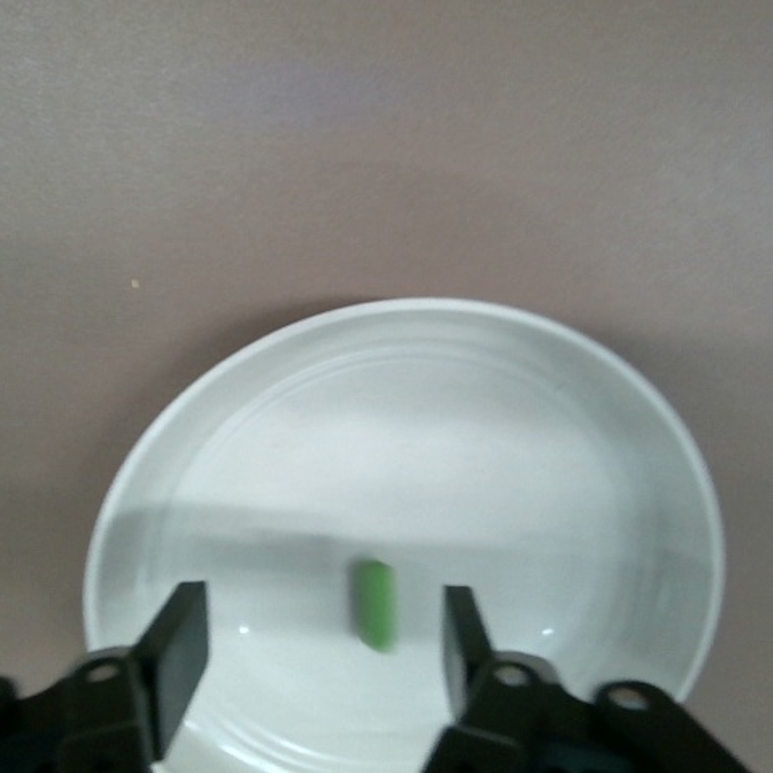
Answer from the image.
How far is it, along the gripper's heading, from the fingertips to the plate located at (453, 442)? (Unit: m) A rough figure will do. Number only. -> 0.04
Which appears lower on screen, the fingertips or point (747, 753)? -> point (747, 753)
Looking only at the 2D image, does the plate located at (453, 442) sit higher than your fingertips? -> yes
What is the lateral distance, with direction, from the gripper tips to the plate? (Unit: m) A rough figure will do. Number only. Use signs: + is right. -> 0.04
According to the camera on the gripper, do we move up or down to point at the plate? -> up
